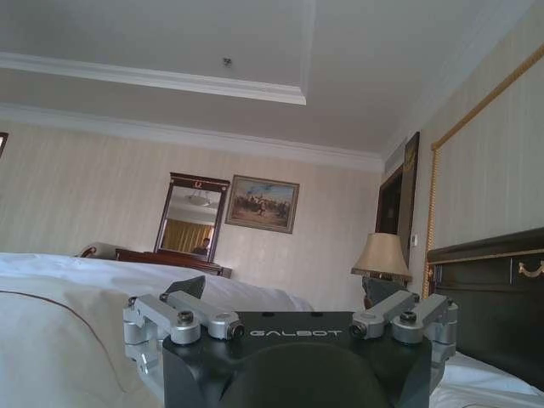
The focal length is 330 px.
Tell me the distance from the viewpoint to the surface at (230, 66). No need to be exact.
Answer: Its depth is about 285cm.
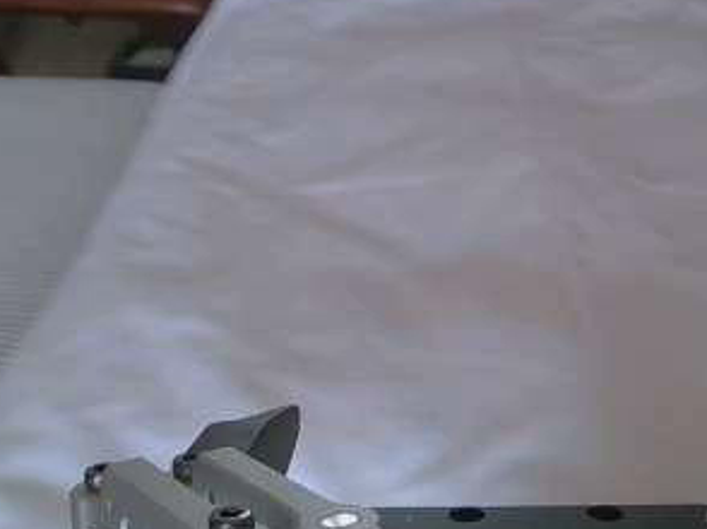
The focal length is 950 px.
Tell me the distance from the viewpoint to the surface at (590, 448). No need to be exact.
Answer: Its depth is about 41cm.
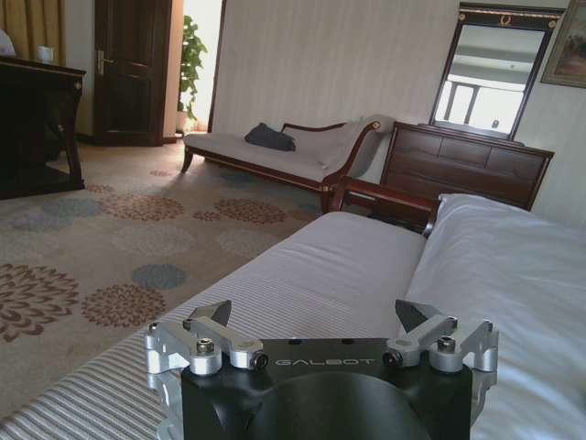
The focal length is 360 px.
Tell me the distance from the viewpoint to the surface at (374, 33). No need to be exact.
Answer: Its depth is about 315cm.
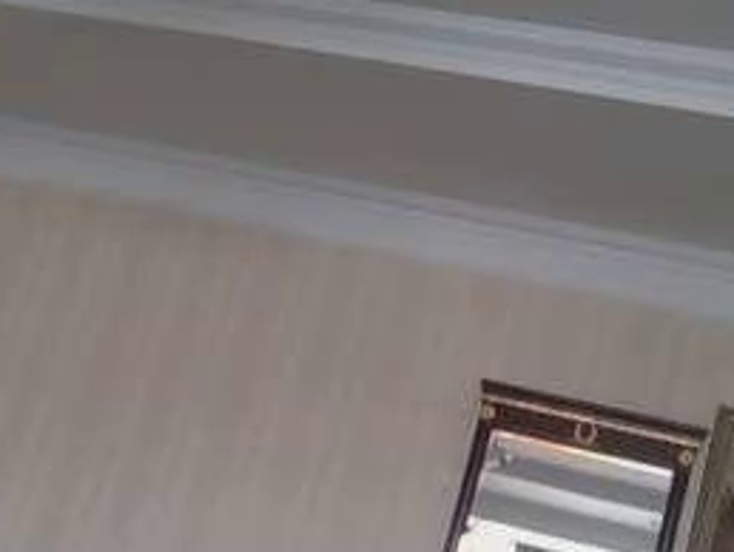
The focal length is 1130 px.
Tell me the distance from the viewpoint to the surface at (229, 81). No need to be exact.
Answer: Its depth is about 341cm.
